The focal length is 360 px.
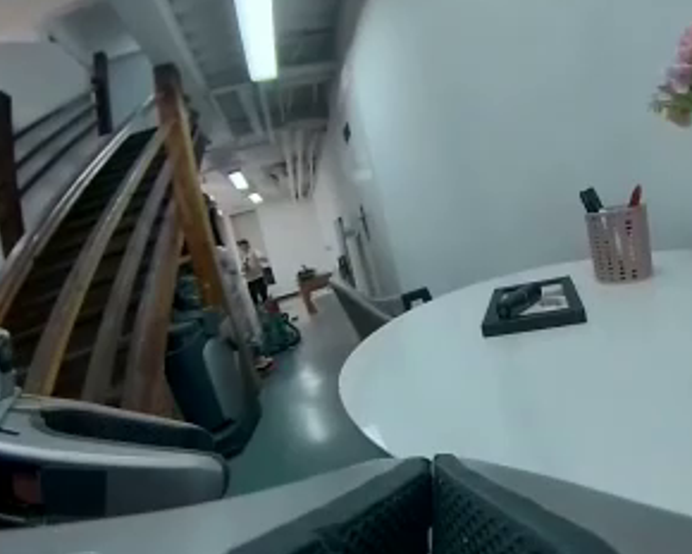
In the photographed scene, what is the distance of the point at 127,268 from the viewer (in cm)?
139.2

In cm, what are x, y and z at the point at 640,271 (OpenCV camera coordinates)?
(38.4, -0.7, 37.4)

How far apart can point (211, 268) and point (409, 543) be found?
259.2 cm

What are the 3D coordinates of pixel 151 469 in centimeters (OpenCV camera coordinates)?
(-8.3, 7.8, 13.6)

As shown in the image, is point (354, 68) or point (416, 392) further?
point (354, 68)

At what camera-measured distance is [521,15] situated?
2.405ft

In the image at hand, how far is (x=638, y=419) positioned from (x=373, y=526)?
19.7 cm

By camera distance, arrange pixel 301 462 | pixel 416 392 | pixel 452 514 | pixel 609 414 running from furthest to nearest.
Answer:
pixel 301 462 > pixel 416 392 > pixel 609 414 > pixel 452 514

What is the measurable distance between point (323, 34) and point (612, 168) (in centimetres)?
301.1

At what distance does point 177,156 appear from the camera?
238.2 cm

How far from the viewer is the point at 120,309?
4.063ft

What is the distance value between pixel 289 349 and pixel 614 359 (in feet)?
11.830

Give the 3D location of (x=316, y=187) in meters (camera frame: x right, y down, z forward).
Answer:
(-0.397, -1.135, 4.586)

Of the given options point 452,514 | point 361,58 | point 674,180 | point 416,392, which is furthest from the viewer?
point 361,58

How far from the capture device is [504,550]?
64 millimetres

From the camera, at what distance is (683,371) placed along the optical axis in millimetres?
185

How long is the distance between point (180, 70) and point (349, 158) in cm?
168.8

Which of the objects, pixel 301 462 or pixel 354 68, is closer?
pixel 301 462

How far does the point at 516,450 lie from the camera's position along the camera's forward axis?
0.630 ft

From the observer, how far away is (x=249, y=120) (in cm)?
393.7

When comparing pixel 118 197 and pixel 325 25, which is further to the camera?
pixel 325 25

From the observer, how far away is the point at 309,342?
378.8cm

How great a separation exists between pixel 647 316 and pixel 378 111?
220.6 cm
